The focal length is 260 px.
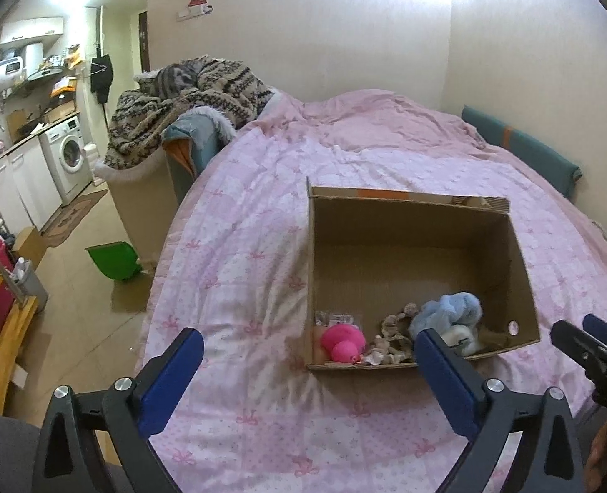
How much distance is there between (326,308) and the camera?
1.076 ft

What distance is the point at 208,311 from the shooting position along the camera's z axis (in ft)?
1.099

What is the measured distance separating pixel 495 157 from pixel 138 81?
161.4 cm

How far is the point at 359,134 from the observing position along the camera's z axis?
107.7 cm

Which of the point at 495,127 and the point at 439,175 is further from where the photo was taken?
the point at 495,127

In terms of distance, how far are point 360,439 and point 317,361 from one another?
10.4 centimetres

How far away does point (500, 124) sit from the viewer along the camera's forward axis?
1.000 metres

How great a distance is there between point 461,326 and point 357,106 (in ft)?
4.661

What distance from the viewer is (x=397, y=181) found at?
2.170 feet

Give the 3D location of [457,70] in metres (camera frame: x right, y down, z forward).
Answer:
(1.108, -1.302, 1.295)

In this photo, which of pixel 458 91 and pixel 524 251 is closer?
pixel 524 251

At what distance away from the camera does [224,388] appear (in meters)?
0.252

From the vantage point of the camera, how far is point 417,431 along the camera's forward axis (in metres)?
0.209

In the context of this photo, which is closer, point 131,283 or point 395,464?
point 395,464

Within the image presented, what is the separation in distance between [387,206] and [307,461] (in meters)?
0.300

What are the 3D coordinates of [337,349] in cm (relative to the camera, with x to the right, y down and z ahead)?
(3.6, 10.8, 25.4)

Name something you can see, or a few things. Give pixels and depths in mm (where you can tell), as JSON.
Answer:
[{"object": "pink plush", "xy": [342, 341], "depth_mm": 260}, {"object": "pink quilt", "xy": [249, 287], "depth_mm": 366}, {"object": "green bin", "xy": [114, 258], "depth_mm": 890}, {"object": "light blue fluffy toy", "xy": [447, 311], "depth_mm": 245}, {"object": "open cardboard box", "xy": [416, 238], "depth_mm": 349}, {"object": "washing machine", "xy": [68, 154]}]

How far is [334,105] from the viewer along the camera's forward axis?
134.1 cm
